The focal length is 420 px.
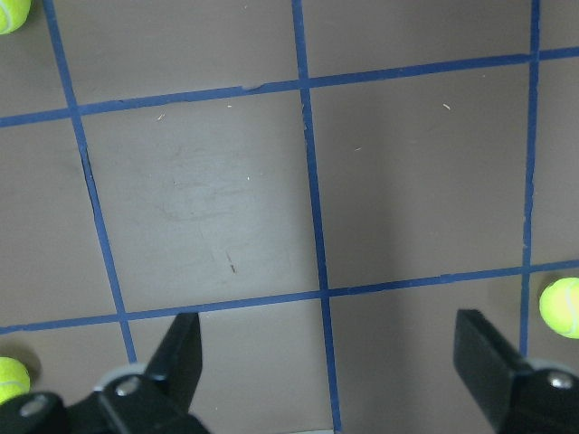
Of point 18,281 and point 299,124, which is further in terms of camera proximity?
point 18,281

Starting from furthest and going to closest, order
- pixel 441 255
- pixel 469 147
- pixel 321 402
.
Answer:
pixel 321 402, pixel 441 255, pixel 469 147

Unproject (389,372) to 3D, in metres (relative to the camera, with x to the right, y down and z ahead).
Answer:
(0.123, 0.194, 0.531)

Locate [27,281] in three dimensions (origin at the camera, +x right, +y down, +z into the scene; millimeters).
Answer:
(-308, 74, 488)

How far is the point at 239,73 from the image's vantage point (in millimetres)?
439

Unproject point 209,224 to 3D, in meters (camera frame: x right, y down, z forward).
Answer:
(-0.094, 0.007, 0.478)

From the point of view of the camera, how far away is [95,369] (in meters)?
0.519

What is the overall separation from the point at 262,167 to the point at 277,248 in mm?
95

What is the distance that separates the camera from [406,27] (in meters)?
0.432

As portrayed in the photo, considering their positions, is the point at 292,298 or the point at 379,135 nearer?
the point at 379,135

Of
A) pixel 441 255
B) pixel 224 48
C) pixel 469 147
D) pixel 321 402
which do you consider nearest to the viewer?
pixel 224 48

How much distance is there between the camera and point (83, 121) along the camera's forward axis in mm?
447

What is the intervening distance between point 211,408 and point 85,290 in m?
0.215

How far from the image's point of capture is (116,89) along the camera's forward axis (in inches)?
17.30

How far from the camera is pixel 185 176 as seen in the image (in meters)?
0.464

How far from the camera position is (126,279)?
491 millimetres

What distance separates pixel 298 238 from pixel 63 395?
0.359 metres

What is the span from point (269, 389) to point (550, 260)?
0.374 meters

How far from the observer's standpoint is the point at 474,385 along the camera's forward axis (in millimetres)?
125

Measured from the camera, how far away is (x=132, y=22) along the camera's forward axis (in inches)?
16.72

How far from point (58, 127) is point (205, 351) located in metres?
0.306

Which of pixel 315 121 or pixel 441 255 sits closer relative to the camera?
pixel 315 121

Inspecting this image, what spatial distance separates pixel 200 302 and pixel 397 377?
266mm
